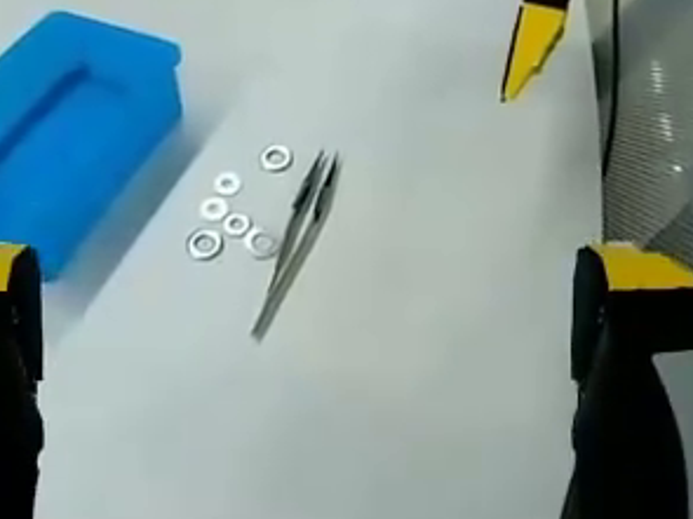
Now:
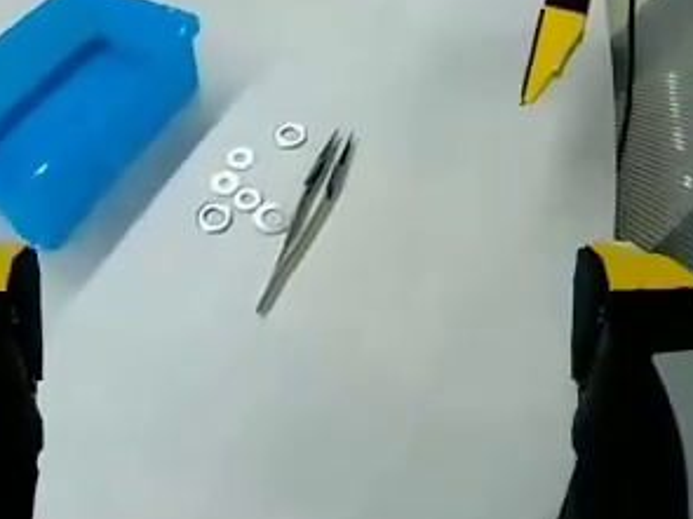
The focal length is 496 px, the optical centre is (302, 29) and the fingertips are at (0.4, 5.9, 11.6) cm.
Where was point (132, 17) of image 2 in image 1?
[113, 47]
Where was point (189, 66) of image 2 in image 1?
[171, 95]
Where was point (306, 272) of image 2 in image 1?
[298, 294]
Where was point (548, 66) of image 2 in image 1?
[528, 63]
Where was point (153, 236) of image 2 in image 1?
[145, 264]
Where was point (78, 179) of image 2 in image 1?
[68, 212]
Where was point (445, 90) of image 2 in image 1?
[428, 99]
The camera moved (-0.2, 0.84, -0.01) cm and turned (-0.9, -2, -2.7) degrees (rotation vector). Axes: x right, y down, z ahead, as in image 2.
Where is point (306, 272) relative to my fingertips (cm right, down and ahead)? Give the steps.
Match in image 1: (298, 294)
Lens distortion: too large to triangulate
Estimated depth ≈ 22.2 cm
Right of the camera ≈ 0.2 cm
Down from the camera ≈ 11.9 cm
From the fingertips = (right, down, depth) - fingertips = (0.2, 11.9, 22.2) - (0.4, 5.9, 11.6) = (-0.2, 6.0, 10.6) cm
Is that point where the fingertips would close? no
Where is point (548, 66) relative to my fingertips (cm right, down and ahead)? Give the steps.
Match in image 1: (528, 63)
Lens distortion: too large to triangulate
Estimated depth ≈ 22.5 cm
Right of the camera ≈ 12.3 cm
Down from the camera ≈ 1.8 cm
From the fingertips = (right, down, depth) - fingertips = (12.3, 1.8, 22.5) - (0.4, 5.9, 11.6) = (11.9, -4.1, 10.9) cm
Is that point where the fingertips would close? no
